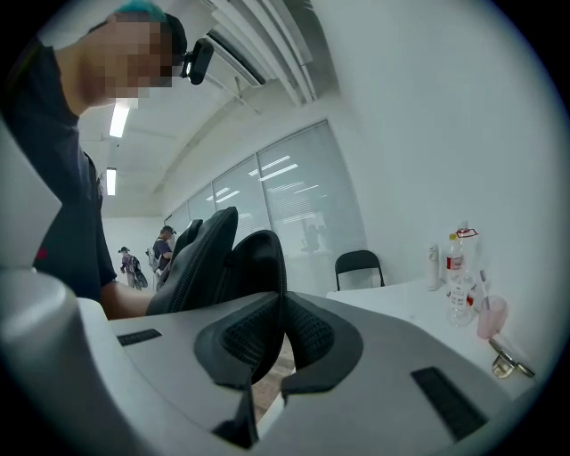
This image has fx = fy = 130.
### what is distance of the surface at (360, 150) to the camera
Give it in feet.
4.1 ft

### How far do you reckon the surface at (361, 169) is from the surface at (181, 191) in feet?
12.6 ft

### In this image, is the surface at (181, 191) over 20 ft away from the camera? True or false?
false

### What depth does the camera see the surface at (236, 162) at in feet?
6.8 ft

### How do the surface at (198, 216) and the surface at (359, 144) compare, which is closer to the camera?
the surface at (359, 144)

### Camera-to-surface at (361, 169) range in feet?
4.1 ft

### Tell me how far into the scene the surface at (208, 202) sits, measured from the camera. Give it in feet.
7.9 ft

